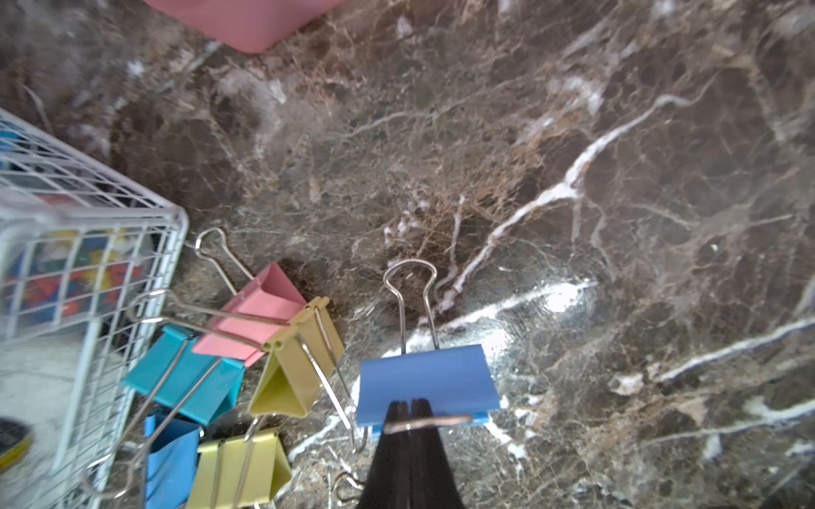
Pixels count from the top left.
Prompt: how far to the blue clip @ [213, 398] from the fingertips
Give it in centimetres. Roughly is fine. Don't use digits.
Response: Twelve centimetres.

